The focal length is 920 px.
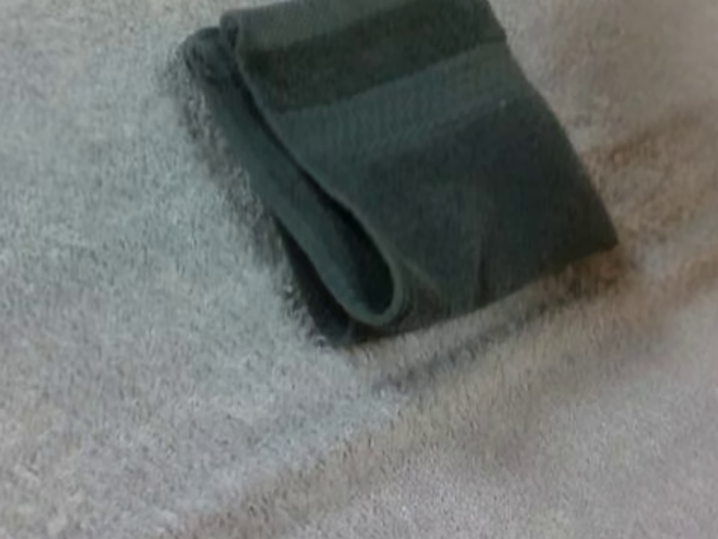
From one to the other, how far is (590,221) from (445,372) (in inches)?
3.91

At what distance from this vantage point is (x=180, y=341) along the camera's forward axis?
0.960ft

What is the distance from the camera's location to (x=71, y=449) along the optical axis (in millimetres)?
266

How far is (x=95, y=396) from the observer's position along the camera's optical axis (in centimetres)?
27.4

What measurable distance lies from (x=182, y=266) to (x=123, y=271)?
1.9 cm

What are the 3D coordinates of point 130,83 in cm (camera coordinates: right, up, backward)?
(-7.8, 6.4, -31.8)

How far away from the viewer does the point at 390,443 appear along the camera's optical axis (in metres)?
0.314

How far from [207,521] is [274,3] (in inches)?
7.70

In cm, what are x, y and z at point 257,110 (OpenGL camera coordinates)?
(-3.6, 5.7, -33.2)

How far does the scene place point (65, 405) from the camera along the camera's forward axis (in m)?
0.269

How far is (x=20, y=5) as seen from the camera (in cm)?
31.0

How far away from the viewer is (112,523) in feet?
0.864

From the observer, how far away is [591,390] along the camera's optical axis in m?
0.362

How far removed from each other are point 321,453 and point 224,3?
172 millimetres

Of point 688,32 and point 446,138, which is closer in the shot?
point 446,138

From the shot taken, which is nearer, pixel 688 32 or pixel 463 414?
pixel 463 414

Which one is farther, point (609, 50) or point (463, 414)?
point (609, 50)

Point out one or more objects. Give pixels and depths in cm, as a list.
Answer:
- folded towel (410, 148): 34.8 cm
